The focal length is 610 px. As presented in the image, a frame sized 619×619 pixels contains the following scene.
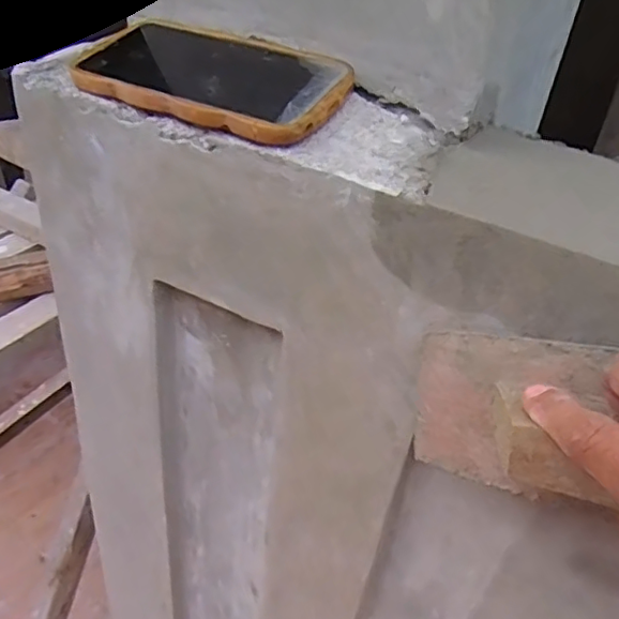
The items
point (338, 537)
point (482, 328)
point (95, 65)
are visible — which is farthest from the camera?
point (338, 537)

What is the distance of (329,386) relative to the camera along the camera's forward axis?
0.38m

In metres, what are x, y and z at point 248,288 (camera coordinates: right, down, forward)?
(-0.036, -0.012, 0.366)

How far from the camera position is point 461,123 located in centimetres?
33.8

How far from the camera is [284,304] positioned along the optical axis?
0.36 metres

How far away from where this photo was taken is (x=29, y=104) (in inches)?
14.73

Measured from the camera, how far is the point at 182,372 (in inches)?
18.28

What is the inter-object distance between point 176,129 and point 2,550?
2028 mm

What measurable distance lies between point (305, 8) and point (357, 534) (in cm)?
35.1

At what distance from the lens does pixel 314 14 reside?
351mm

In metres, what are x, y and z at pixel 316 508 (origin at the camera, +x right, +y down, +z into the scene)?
(0.005, 0.147, 0.451)

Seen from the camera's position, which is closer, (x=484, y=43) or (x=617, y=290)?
(x=617, y=290)

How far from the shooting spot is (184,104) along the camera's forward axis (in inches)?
12.76

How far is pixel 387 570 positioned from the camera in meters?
0.47

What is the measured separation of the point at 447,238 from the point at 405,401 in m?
0.11

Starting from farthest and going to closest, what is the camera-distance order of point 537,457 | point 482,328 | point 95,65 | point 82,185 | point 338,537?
point 338,537 → point 82,185 → point 95,65 → point 482,328 → point 537,457

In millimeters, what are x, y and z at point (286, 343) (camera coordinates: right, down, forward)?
(-14, 21, 376)

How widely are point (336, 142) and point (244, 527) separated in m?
0.36

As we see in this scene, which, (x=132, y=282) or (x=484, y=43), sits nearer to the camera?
(x=484, y=43)

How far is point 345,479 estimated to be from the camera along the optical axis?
16.43 inches

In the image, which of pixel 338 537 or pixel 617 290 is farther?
pixel 338 537

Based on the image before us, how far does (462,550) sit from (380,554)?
0.203 ft

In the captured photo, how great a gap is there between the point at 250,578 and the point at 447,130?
446 millimetres
